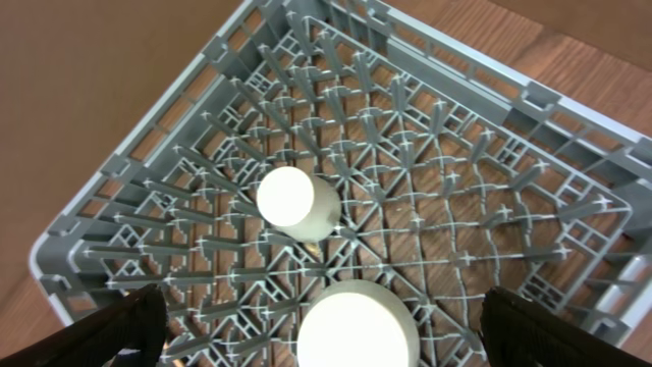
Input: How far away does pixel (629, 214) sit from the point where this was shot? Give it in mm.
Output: 320 millimetres
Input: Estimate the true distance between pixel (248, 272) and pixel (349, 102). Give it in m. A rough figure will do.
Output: 0.25 metres
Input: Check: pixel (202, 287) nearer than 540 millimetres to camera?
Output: Yes
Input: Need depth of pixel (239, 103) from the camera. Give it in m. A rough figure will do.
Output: 0.48 metres
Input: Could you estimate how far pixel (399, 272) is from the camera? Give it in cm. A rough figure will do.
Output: 37 centimetres
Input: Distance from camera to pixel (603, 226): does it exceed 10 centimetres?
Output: Yes
